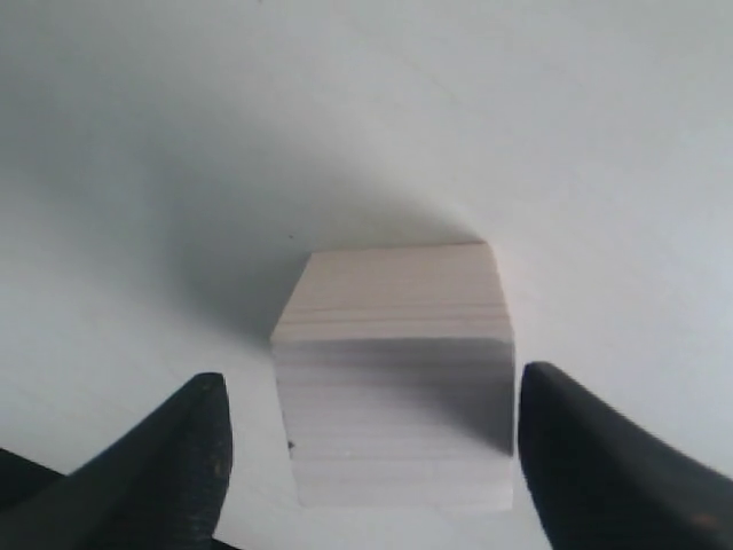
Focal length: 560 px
(1) Give the depth of the surface at (x=56, y=488) relative to the camera. Tell me briefly.
Solution: Roughly 77 mm from the viewpoint.
(2) How far does the camera sit from the surface at (x=607, y=244)? Answer in a sentence.
Solution: That's 151 mm.
(3) What's the camera's distance to the surface at (x=399, y=135)? Answer in a sentence.
Solution: The depth is 143 mm.
(4) Depth order question: does the surface at (x=449, y=73) come after the surface at (x=464, y=399) going away from the camera?
Solution: Yep.
(5) For this image, determine the depth of the surface at (x=146, y=367). Tell me briefly.
Solution: Around 181 mm.
(6) Camera-to-surface at (x=363, y=246) range? Answer in a sentence.
Solution: I'd estimate 156 mm.
